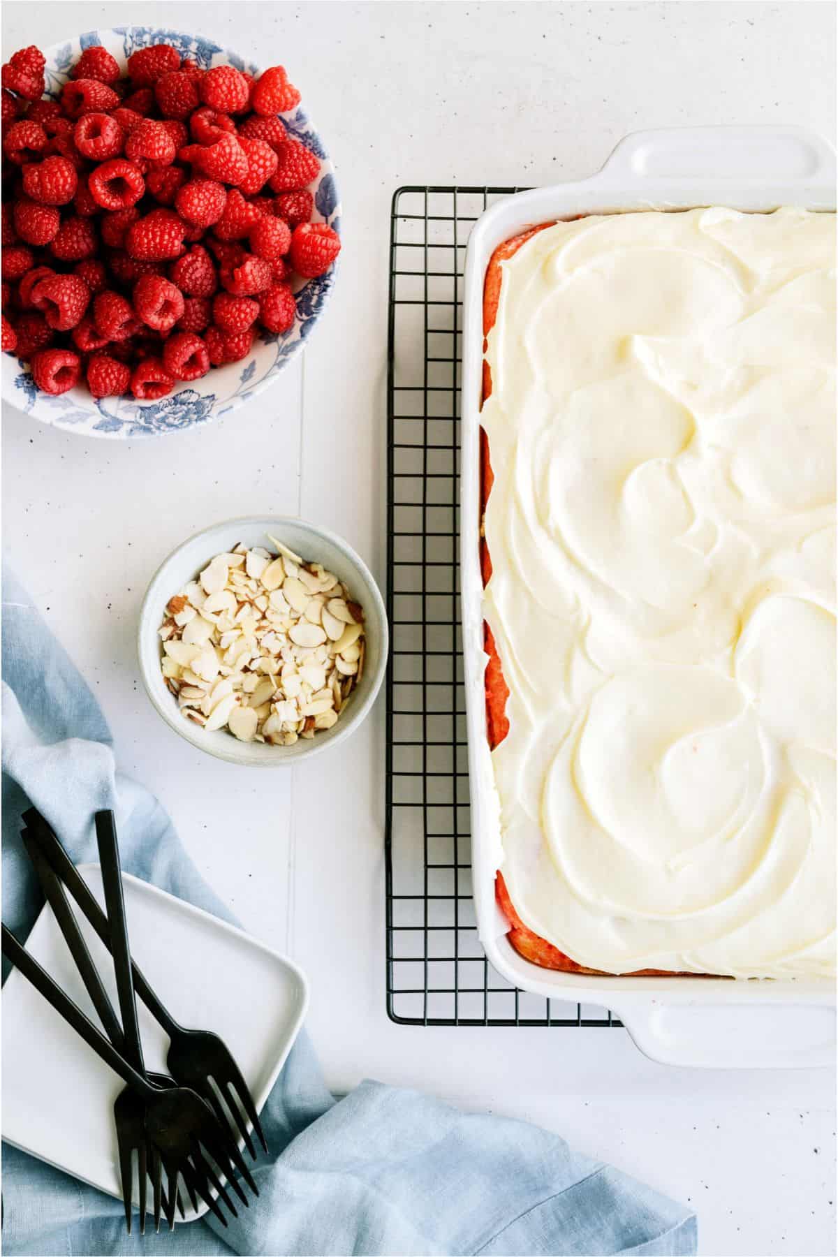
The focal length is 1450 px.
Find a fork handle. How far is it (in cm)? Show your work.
Location: (119, 934)
Edge pixels: (103, 811), (141, 1072)
Size in the image = √((141 - 103)² + (1072 - 811)²) = 264 px
Physical size ≈ 11.6 cm
Distance = focal length · physical size / size in the image = 1450 · 11.6 / 264 = 63.7 cm
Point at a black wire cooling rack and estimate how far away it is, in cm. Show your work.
Location: (436, 640)
Edge pixels: (417, 188), (449, 1024)
Size in the image = √((449 - 417)² + (1024 - 188)²) = 837 px
Physical size ≈ 39.2 cm
Distance = focal length · physical size / size in the image = 1450 · 39.2 / 837 = 67.9 cm
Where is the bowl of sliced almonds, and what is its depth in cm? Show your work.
Location: (262, 639)
Edge pixels: (151, 699), (372, 581)
Size in the image = √((372 - 151)² + (699 - 581)²) = 251 px
Physical size ≈ 11.3 cm
Distance = focal length · physical size / size in the image = 1450 · 11.3 / 251 = 65.3 cm
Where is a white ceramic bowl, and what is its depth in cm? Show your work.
Location: (309, 551)
Edge pixels: (218, 757), (299, 521)
Size in the image = √((299 - 218)² + (757 - 521)²) = 250 px
Physical size ≈ 11.2 cm
Distance = focal length · physical size / size in the image = 1450 · 11.2 / 250 = 65.0 cm
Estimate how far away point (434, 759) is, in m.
0.68
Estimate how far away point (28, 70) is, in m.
0.62
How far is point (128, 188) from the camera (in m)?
0.61
